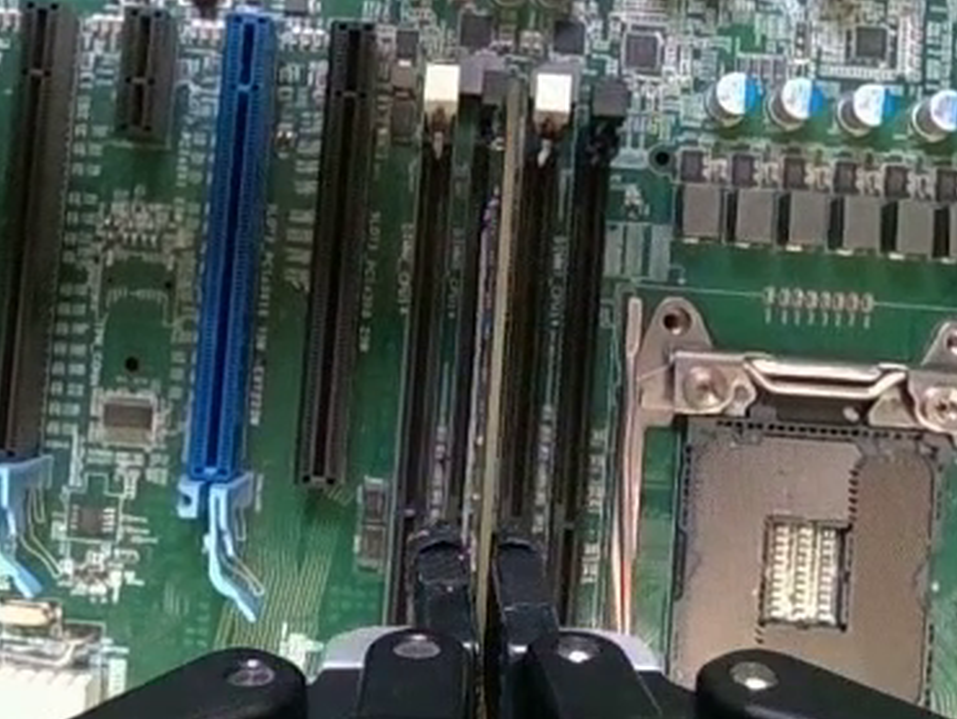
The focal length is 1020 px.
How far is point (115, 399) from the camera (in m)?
0.203
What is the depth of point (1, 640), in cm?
20.2
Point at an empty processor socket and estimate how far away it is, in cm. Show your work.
Pixel: (808, 534)
Edges: (686, 550), (926, 566)
Size in the image = √((926 - 686)² + (566 - 550)²) = 241 px
Physical size ≈ 4.7 cm
Depth = focal length · physical size / size in the image = 1020 · 4.7 / 241 = 19.9 cm
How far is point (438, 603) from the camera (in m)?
0.134
